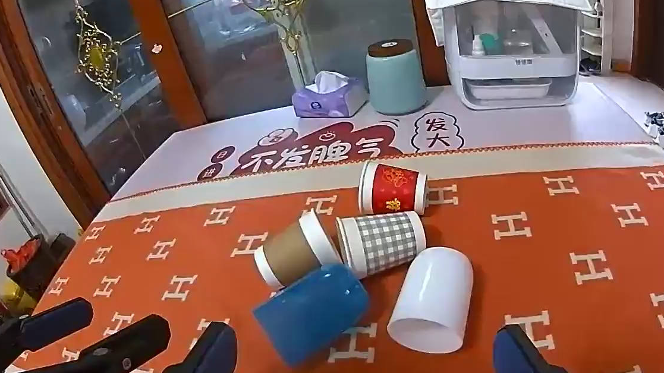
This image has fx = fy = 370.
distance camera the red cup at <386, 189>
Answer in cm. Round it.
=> 45 centimetres
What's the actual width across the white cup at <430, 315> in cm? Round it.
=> 6 centimetres
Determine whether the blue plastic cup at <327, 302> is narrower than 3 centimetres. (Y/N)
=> N
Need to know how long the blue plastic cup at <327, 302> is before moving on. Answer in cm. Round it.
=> 10 centimetres
